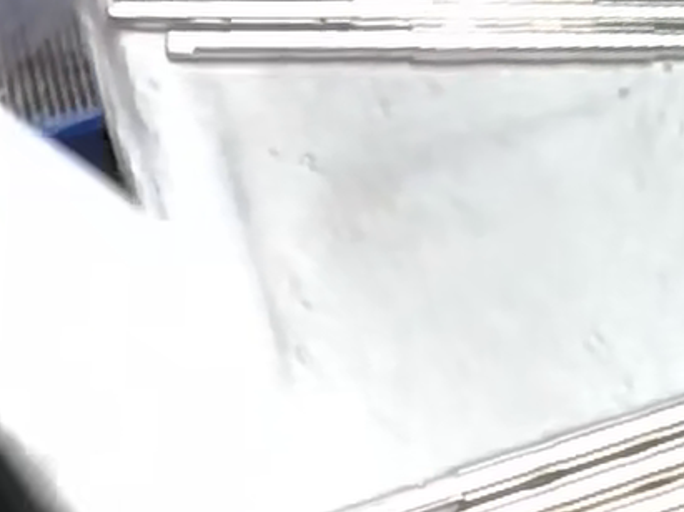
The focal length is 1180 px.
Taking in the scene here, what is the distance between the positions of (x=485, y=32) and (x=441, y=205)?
0.193 ft

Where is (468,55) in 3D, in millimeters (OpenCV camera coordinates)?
(39, -61, 359)

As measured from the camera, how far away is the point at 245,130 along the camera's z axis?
13.66 inches

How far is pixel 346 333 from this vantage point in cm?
33.1

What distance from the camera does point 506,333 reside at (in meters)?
0.33

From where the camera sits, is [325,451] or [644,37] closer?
[325,451]

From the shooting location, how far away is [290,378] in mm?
324

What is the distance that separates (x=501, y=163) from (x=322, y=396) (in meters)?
0.09

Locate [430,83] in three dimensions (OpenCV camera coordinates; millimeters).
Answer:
(27, -52, 357)

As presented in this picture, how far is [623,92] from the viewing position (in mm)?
357

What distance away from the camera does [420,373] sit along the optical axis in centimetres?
32.8

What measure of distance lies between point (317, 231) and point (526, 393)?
0.07 meters

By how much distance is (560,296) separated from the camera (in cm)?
33.5

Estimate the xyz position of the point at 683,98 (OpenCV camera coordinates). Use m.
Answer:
(0.103, -0.048, 0.357)

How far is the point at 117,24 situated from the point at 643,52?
161mm

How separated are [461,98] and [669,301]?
8.5 cm

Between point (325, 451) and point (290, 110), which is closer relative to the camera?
point (325, 451)

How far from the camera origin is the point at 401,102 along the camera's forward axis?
0.35 meters

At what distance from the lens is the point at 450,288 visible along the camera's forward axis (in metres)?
0.34

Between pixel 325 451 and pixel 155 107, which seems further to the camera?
pixel 155 107

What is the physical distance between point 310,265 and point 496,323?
55 millimetres
